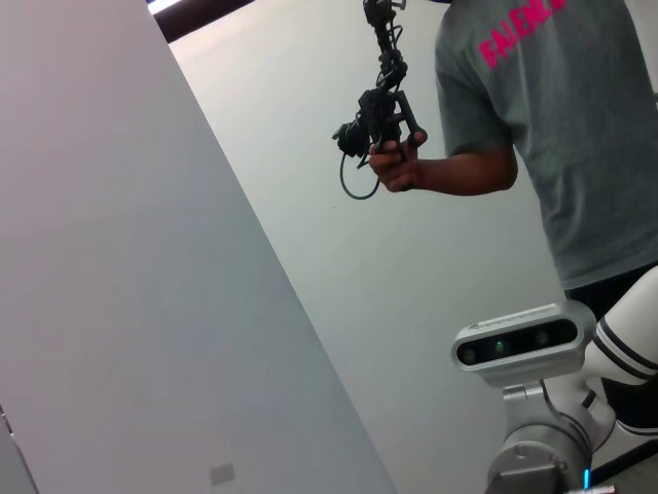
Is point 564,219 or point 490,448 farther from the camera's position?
point 490,448

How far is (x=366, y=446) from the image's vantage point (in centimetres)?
90.0

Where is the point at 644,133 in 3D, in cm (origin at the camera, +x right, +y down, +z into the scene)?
(55.6, -20.2, 109.4)

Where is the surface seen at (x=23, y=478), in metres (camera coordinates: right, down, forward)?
(-0.361, 0.276, 0.764)

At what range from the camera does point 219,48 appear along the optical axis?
3.01m

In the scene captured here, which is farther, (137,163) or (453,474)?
(453,474)

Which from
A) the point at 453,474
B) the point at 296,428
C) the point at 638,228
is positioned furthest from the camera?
the point at 453,474

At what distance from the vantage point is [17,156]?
87.8 cm

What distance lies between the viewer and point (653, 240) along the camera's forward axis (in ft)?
3.75

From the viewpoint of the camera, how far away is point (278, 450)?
868 mm

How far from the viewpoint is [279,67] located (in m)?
2.95

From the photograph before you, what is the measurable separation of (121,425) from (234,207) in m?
0.34

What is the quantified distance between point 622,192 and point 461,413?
68.80 inches

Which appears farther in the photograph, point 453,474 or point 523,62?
point 453,474

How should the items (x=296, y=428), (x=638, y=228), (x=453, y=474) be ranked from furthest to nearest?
1. (x=453, y=474)
2. (x=638, y=228)
3. (x=296, y=428)

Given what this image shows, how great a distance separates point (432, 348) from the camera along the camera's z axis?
2.73m

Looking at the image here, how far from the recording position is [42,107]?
90.6 centimetres

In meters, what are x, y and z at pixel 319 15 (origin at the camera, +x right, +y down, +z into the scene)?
(-0.015, -1.110, 2.989)

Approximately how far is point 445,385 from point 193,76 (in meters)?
1.83

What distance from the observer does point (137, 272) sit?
34.62 inches

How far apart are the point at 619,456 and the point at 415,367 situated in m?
1.19

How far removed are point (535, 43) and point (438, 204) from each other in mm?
1681

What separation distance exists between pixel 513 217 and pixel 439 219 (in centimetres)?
32.9
